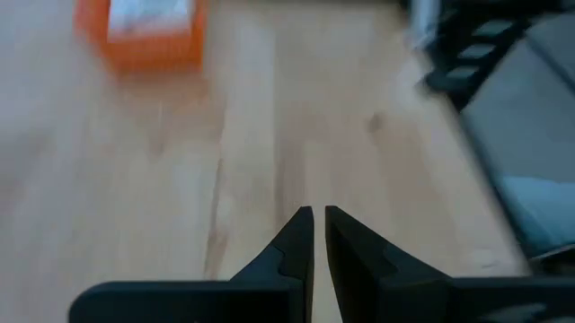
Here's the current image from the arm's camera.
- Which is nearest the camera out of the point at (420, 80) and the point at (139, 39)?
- The point at (139, 39).
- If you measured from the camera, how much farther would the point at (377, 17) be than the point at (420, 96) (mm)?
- Roughly 88 mm.
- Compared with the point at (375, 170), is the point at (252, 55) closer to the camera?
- No.
